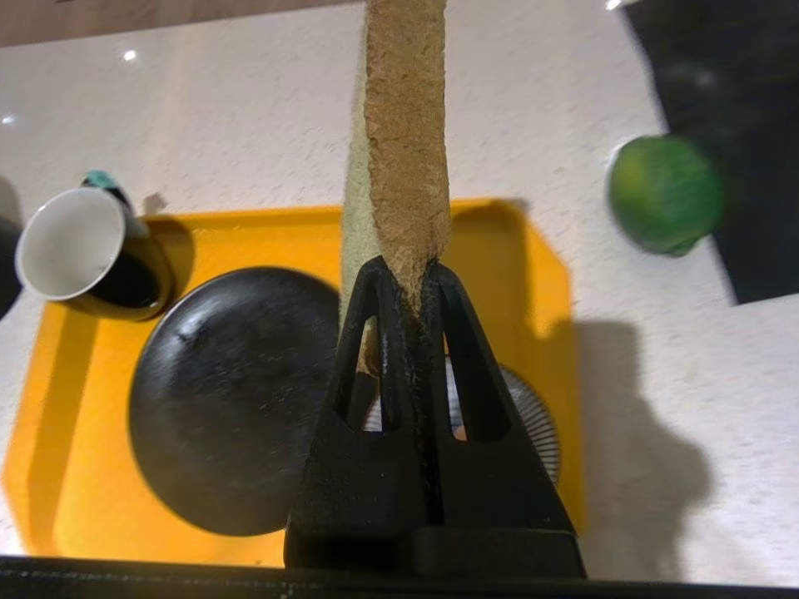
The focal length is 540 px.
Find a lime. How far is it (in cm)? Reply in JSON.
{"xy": [667, 205], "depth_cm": 36.0}
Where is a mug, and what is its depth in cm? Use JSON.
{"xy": [90, 259], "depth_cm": 44.1}
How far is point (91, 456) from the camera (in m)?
0.450
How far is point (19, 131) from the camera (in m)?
0.596
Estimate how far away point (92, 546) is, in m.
0.424
